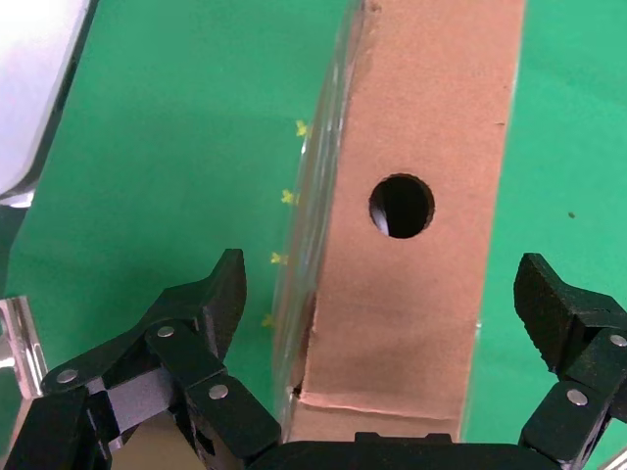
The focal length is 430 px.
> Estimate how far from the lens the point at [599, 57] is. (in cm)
about 38.2 cm
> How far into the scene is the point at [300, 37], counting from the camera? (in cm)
about 36.1 cm
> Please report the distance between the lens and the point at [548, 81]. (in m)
about 0.379 m
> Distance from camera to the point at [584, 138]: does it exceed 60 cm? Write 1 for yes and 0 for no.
0
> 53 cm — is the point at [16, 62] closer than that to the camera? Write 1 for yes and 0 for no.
1
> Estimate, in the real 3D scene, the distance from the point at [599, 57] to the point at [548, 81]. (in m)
about 0.061 m
